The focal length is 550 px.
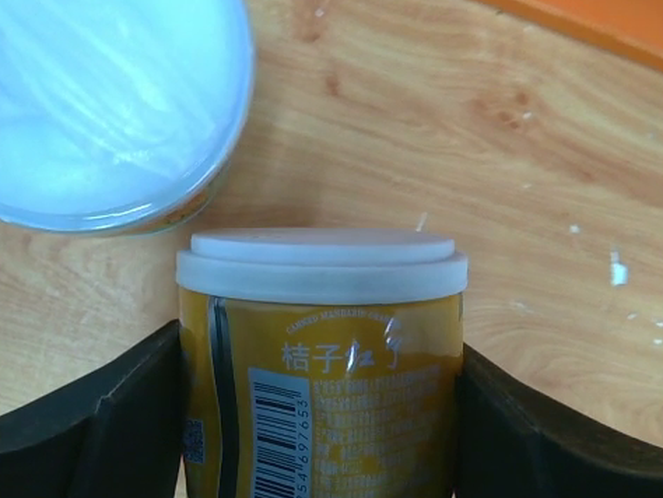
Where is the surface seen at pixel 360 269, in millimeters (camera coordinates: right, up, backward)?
(5, -4, -97)

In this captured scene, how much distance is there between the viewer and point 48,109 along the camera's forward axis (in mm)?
106

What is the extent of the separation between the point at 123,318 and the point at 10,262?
0.04 meters

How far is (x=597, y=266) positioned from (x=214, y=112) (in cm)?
18.5

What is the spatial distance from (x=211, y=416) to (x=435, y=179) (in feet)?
0.47

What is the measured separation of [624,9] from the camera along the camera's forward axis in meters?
0.22

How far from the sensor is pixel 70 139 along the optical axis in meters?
0.11

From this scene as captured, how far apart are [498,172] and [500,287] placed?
46 millimetres

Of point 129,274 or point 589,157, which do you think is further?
point 589,157

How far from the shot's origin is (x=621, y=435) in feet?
0.27

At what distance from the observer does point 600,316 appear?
9.20 inches

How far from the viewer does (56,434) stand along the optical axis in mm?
73

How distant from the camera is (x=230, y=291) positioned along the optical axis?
99 mm

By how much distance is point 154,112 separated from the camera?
0.11 metres

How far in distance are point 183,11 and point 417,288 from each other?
7.4cm

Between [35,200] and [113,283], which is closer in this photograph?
[35,200]

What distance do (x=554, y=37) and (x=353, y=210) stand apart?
112 mm

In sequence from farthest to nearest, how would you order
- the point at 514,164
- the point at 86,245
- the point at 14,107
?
the point at 514,164, the point at 86,245, the point at 14,107

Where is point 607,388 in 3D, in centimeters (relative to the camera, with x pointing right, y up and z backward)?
(12.0, -6.0, -23.5)

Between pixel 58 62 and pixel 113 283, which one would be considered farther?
pixel 113 283

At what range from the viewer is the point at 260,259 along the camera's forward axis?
99 millimetres

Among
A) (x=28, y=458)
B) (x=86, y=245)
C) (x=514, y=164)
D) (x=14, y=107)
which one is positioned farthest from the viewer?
(x=514, y=164)

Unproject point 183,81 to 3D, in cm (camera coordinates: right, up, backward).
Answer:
(-3.0, 3.4, -11.3)
